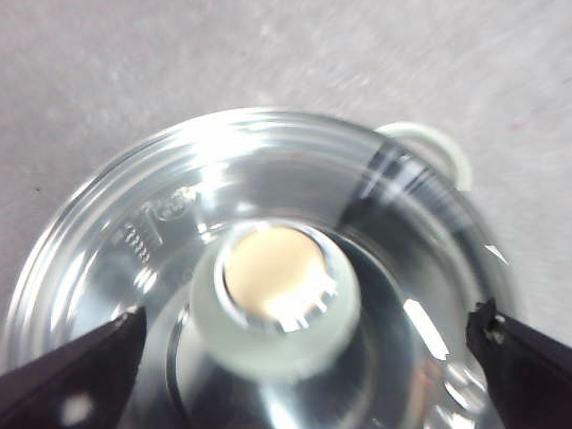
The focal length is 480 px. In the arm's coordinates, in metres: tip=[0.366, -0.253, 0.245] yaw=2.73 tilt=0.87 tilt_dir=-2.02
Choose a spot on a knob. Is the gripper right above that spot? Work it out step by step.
Knob: pixel (274, 303)
Going straight down, the gripper lands at: (303, 378)
Offset right in the image ≈ -0.011 m
Offset up in the image ≈ 0.023 m
Image right, in the arm's axes = (cos(yaw), sin(yaw)) = (cos(2.73), sin(2.73)) = (-0.916, 0.400)
Image up, in the arm's axes = (-sin(yaw), cos(yaw)) = (-0.400, -0.916)
Move = offset right · image right + offset up · image up = -0.011 · (-0.916, 0.400) + 0.023 · (-0.400, -0.916) = (0.001, -0.025) m
Goal = tip + move = (0.366, -0.253) + (0.001, -0.025) = (0.367, -0.278) m
Distance to move = √(0.001² + (-0.025)²) = 0.025 m
Lined up (within 0.02 m)? 0.025 ≥ 0.02, so no
